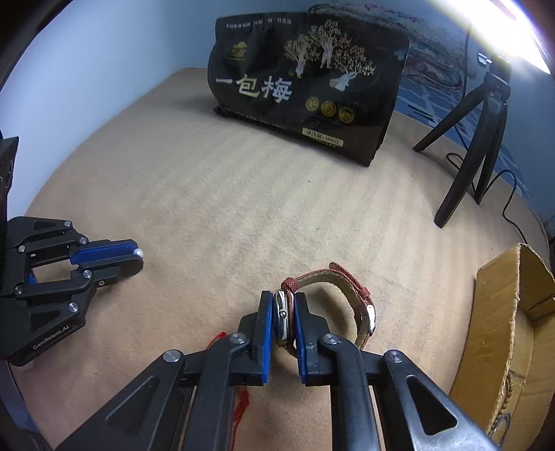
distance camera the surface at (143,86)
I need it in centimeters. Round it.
32 centimeters.
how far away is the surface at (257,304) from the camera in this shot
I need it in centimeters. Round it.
14 centimeters.
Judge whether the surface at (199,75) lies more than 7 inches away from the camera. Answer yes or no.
Yes.
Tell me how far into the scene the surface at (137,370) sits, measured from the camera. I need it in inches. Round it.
4 inches.
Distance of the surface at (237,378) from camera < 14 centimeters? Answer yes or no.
Yes.
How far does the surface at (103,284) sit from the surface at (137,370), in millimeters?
66 millimeters.
